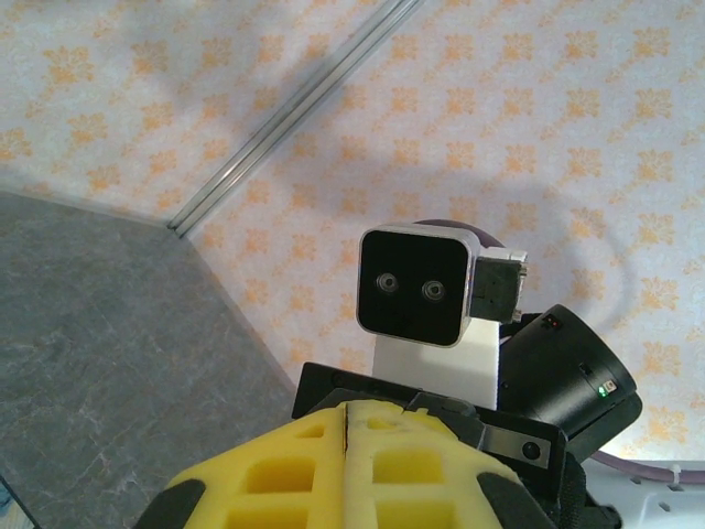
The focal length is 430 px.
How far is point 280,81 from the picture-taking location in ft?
2.42

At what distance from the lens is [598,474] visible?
27.4cm

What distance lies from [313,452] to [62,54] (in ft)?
1.87

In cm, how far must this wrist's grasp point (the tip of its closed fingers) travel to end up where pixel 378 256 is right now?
8.3

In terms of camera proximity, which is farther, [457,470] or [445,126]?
[445,126]

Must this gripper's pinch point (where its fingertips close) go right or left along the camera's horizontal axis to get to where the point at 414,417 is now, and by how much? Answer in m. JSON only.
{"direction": "right", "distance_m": 0.020}

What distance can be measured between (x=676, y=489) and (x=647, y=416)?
1.417 feet

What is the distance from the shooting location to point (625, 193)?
651 mm

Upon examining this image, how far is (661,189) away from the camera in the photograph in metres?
0.64

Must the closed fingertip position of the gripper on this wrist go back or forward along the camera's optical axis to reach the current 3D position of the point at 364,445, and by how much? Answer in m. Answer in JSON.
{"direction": "back", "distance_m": 0.022}

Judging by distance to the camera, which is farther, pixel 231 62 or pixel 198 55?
pixel 231 62

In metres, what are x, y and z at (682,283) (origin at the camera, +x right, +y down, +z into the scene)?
(0.487, 0.026, 0.623)

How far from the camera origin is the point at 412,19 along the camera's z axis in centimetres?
76.1

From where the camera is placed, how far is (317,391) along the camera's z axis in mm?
173

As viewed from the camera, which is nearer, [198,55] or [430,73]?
[198,55]

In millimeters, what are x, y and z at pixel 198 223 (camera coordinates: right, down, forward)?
(-290, -83, 846)

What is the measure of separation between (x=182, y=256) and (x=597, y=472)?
2.191ft

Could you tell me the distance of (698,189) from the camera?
624mm

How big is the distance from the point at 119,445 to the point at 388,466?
399mm

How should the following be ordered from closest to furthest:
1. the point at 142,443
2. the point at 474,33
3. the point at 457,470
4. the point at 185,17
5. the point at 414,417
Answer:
the point at 457,470 → the point at 414,417 → the point at 142,443 → the point at 185,17 → the point at 474,33

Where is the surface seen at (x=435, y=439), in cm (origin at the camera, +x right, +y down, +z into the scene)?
(1.5, 2.9, 7.3)

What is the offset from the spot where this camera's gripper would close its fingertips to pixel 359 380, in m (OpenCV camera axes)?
(0.004, 0.010, 0.076)

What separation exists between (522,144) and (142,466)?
2.223 feet

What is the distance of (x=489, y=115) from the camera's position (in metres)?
0.72

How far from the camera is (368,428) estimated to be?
7.9 centimetres

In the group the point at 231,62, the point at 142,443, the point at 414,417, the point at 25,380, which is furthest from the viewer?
the point at 231,62

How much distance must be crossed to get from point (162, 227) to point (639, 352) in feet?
2.68
